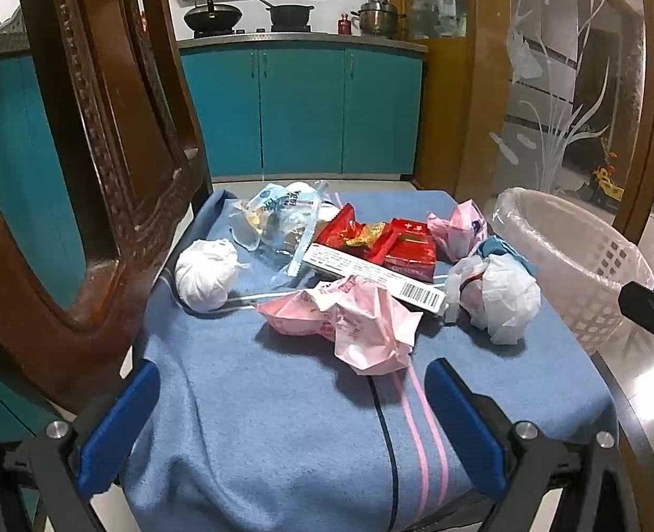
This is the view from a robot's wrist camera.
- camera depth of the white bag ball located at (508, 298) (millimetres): 228
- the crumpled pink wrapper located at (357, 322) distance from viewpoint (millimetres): 198
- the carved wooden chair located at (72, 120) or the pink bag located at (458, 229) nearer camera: carved wooden chair
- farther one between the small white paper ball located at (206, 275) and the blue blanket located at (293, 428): small white paper ball
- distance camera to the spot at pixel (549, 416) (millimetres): 193
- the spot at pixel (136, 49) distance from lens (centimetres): 22
